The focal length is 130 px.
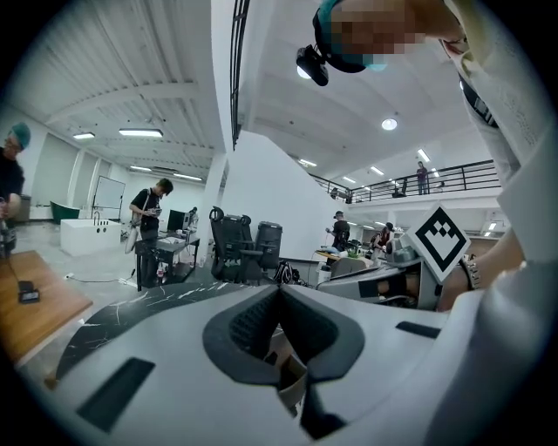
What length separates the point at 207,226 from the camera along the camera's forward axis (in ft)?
8.24

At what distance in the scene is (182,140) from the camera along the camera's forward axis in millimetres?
2635

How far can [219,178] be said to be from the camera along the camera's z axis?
2.63 meters

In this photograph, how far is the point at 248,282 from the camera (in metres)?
1.44

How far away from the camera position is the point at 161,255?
116.2cm

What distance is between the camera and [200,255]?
7.851ft

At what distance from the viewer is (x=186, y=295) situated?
41.6 cm

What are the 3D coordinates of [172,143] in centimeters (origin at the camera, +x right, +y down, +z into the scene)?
(-299.1, -220.0, 279.2)

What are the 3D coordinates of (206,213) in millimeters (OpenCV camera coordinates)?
(-1492, -157, 2517)

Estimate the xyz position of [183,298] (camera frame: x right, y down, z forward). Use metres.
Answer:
(-0.359, 0.290, 0.394)

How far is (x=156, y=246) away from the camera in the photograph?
46.08 inches

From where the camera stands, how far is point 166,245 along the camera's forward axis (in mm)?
1326
